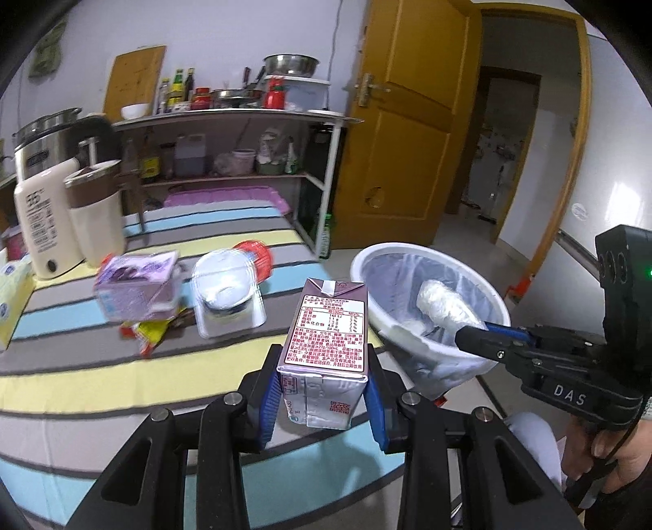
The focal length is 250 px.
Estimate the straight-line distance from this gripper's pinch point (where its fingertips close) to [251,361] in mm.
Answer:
92

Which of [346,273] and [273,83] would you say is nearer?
[273,83]

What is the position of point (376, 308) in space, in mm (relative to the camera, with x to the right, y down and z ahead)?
(58, 25, 262)

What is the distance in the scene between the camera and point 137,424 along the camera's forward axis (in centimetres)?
12.3

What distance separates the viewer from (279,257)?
1.079ft

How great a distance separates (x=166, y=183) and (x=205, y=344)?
1.126 meters

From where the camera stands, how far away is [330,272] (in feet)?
4.078

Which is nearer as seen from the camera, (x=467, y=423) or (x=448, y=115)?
(x=467, y=423)

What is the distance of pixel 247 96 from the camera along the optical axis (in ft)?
2.418

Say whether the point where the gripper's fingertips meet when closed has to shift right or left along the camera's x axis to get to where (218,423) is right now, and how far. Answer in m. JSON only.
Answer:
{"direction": "left", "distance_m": 0.032}

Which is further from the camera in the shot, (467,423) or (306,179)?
(306,179)

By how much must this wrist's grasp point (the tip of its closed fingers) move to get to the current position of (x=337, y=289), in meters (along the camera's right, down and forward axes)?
(0.009, -0.032, 0.007)

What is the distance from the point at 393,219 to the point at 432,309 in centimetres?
136.1

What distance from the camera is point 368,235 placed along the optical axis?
1.434 meters

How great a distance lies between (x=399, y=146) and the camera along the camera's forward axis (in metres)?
1.139

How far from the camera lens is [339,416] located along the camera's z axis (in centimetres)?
11.5

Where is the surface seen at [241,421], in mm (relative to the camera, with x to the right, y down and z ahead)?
(-26, 44, 70)

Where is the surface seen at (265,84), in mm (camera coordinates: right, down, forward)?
(-259, -908, 844)

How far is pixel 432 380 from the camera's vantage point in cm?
23.5

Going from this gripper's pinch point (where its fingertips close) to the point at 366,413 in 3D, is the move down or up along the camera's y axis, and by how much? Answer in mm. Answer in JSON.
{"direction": "down", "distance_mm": 64}

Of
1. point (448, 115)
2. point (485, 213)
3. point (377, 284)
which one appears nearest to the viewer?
point (377, 284)

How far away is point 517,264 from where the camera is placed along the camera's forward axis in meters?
1.860

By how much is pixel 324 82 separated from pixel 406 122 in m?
0.470

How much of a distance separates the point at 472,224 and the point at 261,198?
2559mm

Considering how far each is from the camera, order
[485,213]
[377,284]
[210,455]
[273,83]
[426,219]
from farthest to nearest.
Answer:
[485,213] → [426,219] → [273,83] → [377,284] → [210,455]

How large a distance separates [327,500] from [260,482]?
0.143ft

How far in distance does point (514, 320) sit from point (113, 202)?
103.5cm
